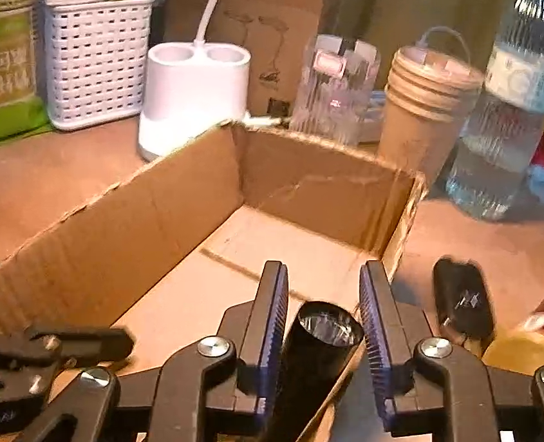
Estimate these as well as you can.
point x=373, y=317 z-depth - 93 mm
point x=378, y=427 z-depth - 170 mm
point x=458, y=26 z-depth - 367 mm
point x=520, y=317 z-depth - 223 mm
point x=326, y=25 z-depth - 351 mm
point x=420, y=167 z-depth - 293 mm
